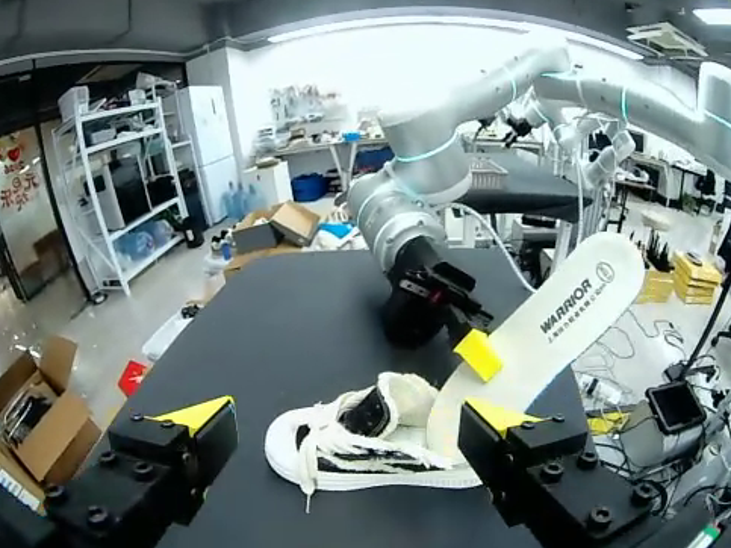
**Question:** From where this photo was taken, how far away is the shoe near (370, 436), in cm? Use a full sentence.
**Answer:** Seen from the camera, the shoe near (370, 436) lies at a depth of 25.2 centimeters.

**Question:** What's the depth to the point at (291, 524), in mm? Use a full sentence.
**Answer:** The estimated depth of the point at (291, 524) from the camera is 243 millimeters.

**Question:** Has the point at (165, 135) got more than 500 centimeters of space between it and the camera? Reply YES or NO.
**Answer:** NO.

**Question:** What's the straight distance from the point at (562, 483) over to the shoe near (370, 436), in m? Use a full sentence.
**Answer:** The segment joining the point at (562, 483) and the shoe near (370, 436) has a length of 0.226 meters.

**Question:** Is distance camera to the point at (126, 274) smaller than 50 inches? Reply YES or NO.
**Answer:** NO.

